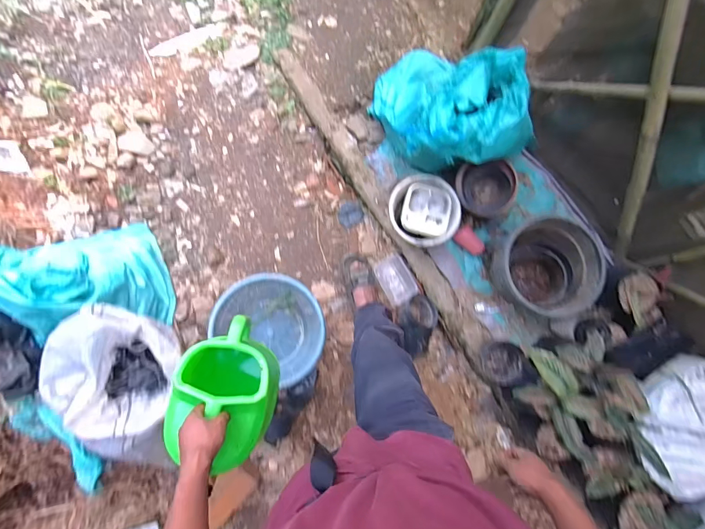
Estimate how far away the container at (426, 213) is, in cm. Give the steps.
Edges: (426, 184), (426, 237)
True size ~ 19.3 cm
Size in pixels = 237 - 184 = 53 px
Focal length ~ 380 px
Distance = focal length * true size / size in pixels = 380 * 19.3 / 53 = 138.4 cm
